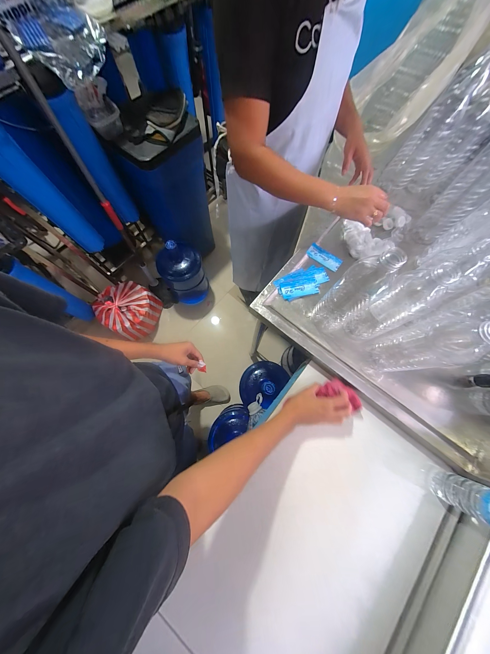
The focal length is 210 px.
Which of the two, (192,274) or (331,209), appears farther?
(192,274)

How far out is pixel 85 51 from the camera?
0.570 metres

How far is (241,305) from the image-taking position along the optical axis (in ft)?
4.842

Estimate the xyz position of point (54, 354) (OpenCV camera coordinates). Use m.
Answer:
(-0.222, 0.033, 0.240)

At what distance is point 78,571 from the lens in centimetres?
16.5

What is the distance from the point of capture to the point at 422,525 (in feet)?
1.588

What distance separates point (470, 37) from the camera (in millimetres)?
693

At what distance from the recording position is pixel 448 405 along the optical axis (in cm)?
55.8

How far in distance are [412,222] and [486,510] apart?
2.314 ft

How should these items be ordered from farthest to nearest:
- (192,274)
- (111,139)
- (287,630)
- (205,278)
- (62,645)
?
(205,278), (192,274), (111,139), (287,630), (62,645)

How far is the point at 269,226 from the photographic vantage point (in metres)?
0.917

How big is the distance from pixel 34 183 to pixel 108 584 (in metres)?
1.114

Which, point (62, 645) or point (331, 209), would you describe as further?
point (331, 209)

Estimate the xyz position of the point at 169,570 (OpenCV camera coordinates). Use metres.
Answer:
(-0.075, 0.240, 0.203)

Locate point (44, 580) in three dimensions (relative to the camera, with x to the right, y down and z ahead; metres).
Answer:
(-0.145, 0.182, 0.148)

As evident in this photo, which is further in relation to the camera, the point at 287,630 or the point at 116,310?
the point at 116,310

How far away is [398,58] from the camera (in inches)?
31.32

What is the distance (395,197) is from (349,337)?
538mm

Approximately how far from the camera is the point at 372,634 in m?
0.427

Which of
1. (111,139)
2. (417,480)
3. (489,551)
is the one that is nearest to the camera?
(489,551)

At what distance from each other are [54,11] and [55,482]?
1.124 m

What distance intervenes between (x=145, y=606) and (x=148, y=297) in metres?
1.294

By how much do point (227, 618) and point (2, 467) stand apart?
591 mm
